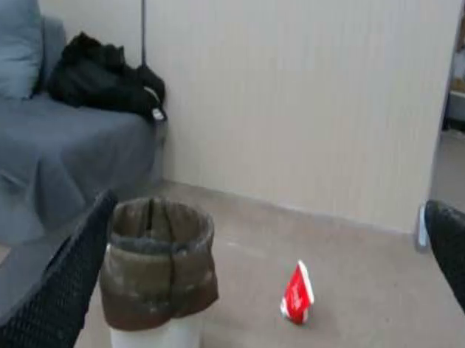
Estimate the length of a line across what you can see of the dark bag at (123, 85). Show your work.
Physical span ≈ 48.3 cm
Opposite edges: (58, 62), (163, 99)
Apparent span = √((163 - 58)² + (99 - 62)²) = 111 px
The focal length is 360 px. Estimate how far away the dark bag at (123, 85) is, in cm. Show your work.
Distance = focal length · physical span / apparent span = 360 · 48.3 / 111 = 156.6 cm
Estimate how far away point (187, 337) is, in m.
0.759
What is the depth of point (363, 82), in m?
1.466
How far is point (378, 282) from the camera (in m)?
1.209
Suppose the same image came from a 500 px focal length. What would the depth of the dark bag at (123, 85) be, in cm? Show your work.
Distance = focal length · physical span / apparent span = 500 · 48.3 / 111 = 217.6 cm
